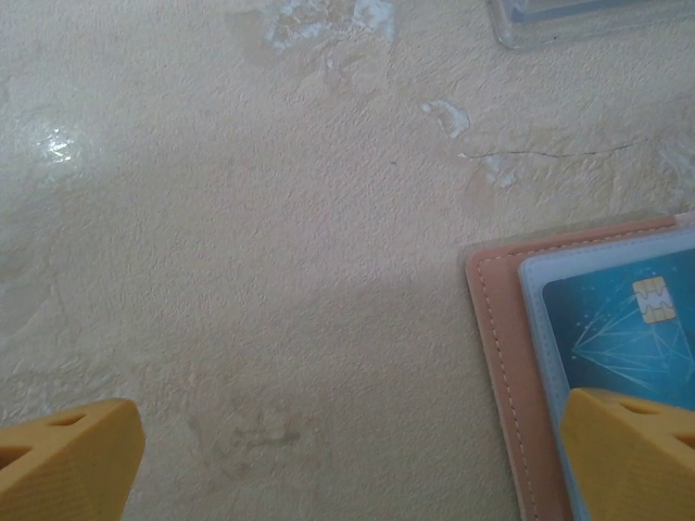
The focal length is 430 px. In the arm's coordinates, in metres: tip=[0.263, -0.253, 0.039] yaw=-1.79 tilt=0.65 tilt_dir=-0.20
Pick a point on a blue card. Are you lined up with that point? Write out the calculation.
Blue card: pixel (623, 319)
Spot straight below the gripper: (347, 398)
Gap right in the image ≈ 0.070 m
Gap up in the image ≈ 0.022 m
Image right, in the arm's axes = (cos(yaw), sin(yaw)) = (cos(-1.79), sin(-1.79)) = (-0.217, -0.976)
Image up, in the arm's axes = (-sin(yaw), cos(yaw)) = (0.976, -0.217)
Move = gap right · image right + gap up · image up = 0.070 · (-0.217, -0.976) + 0.022 · (0.976, -0.217) = (0.006, -0.073) m
Goal = tip + move = (0.263, -0.253) + (0.006, -0.073) = (0.269, -0.326) m
Distance to move = √(0.006² + (-0.073)²) = 0.073 m
Lined up (within 0.02 m)? 0.073 ≥ 0.02, so no
